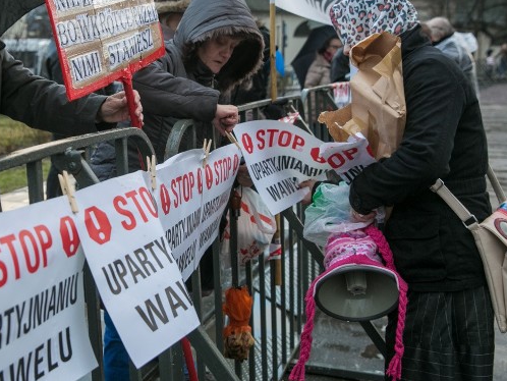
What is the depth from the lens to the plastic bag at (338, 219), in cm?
306.4
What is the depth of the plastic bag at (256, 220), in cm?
348.8
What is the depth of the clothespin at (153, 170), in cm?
240.0
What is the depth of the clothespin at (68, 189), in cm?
188.6
